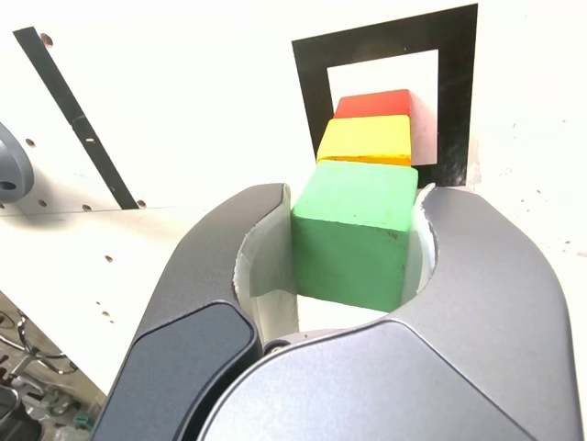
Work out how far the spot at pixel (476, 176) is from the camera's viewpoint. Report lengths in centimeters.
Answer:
23.1 centimeters
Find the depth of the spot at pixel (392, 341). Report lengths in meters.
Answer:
0.059 meters
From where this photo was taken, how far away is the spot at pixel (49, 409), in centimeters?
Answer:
289.0 centimeters
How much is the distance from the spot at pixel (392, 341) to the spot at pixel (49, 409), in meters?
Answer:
3.770 meters
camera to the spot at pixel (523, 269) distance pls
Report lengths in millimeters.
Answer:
70 millimeters
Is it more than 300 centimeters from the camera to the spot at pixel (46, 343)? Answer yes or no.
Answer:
no
